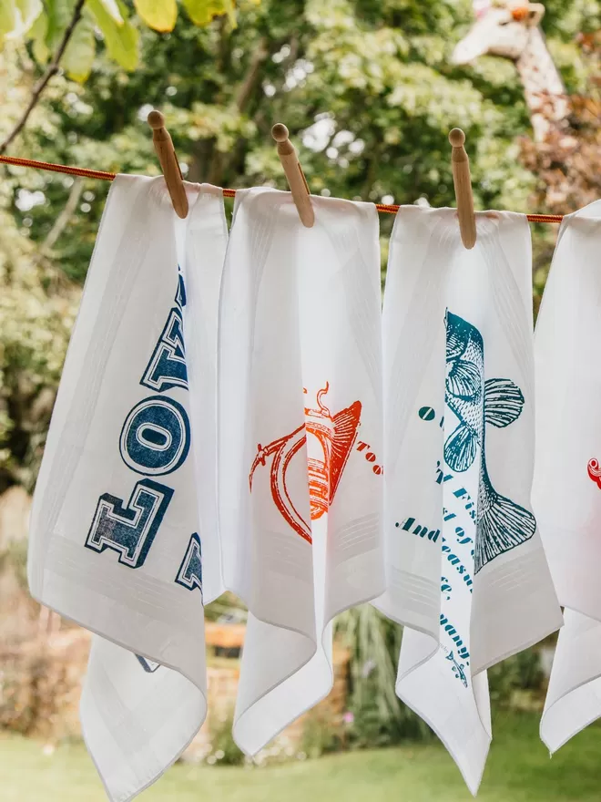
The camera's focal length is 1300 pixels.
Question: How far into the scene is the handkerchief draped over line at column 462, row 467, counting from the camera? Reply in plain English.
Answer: Judging by eye, the handkerchief draped over line at column 462, row 467 is 118.8 cm from the camera.

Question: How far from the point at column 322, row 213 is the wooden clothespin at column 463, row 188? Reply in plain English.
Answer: The direct distance between the wooden clothespin at column 463, row 188 and the point at column 322, row 213 works out to 12.7 cm.

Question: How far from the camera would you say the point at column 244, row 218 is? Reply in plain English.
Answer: From the lens, the point at column 244, row 218 is about 114.1 cm away.

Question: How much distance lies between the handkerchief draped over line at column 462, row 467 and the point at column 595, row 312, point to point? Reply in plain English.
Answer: The handkerchief draped over line at column 462, row 467 and the point at column 595, row 312 are 18.6 cm apart.

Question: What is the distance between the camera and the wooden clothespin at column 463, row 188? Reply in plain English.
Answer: Looking through the camera, the wooden clothespin at column 463, row 188 is about 111.1 cm away.

